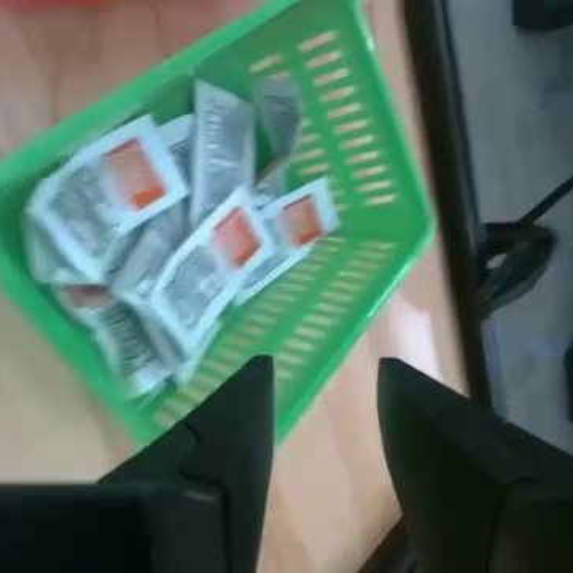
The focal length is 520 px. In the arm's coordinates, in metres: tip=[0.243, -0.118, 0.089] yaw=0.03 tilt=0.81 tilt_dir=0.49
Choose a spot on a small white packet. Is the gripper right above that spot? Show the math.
Small white packet: pixel (300, 215)
Where the gripper would land: (119, 332)
Gap right in the image ≈ 0.082 m
Gap up in the image ≈ 0.046 m
Image right, in the arm's axes = (cos(yaw), sin(yaw)) = (cos(0.03), sin(0.03)) = (1.000, 0.030)
Image up, in the arm's axes = (-sin(yaw), cos(yaw)) = (-0.030, 1.000)
Move = gap right × image right + gap up × image up = 0.082 × (1.000, 0.030) + 0.046 × (-0.030, 1.000) = (0.081, 0.048) m
New position = tip + move = (0.243, -0.118) + (0.081, 0.048) = (0.324, -0.070) m
Distance to move = √(0.081² + 0.048²) = 0.094 m
Lined up (within 0.02 m)? 0.094 ≥ 0.02, so no
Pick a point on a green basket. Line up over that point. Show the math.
Green basket: pixel (303, 40)
Where the gripper would land: (119, 332)
Gap right in the image ≈ 0.062 m
Gap up in the image ≈ 0.109 m
Image right, in the arm's axes = (cos(yaw), sin(yaw)) = (cos(0.03), sin(0.03)) = (1.000, 0.030)
Image up, in the arm's axes = (-sin(yaw), cos(yaw)) = (-0.030, 1.000)
Move = gap right × image right + gap up × image up = 0.062 × (1.000, 0.030) + 0.109 × (-0.030, 1.000) = (0.059, 0.111) m
New position = tip + move = (0.243, -0.118) + (0.059, 0.111) = (0.302, -0.007) m
Distance to move = √(0.059² + 0.111²) = 0.126 m
Already lined up (within 0.02 m)? 0.126 ≥ 0.02, so no
